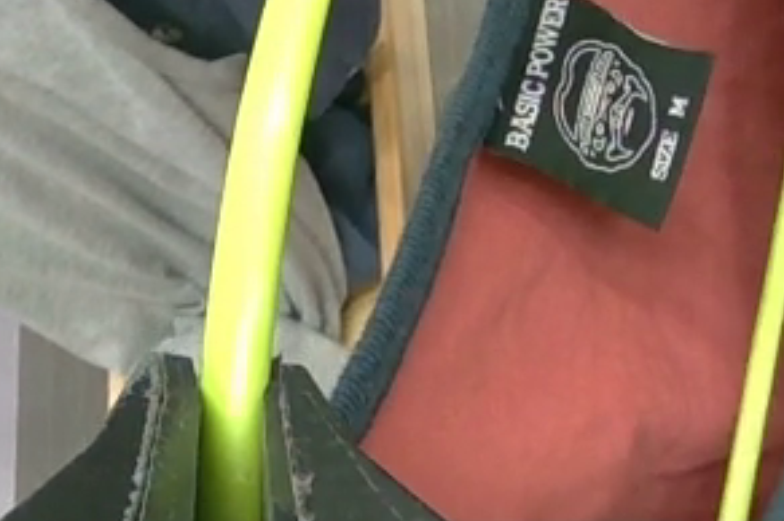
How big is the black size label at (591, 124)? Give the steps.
Real size ~ 3.4 cm
Opposite edges: (567, 185), (630, 28)
Apparent size = sqrt((630 - 567)**2 + (185 - 28)**2) = 169 px
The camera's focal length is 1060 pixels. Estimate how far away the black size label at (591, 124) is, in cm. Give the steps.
Depth = focal length * real size / apparent size = 1060 * 3.4 / 169 = 21.3 cm
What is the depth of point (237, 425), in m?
0.127
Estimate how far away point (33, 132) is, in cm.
53.2
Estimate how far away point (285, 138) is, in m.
0.136
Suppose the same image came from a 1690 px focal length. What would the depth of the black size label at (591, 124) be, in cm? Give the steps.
Depth = focal length * real size / apparent size = 1690 * 3.4 / 169 = 34.0 cm
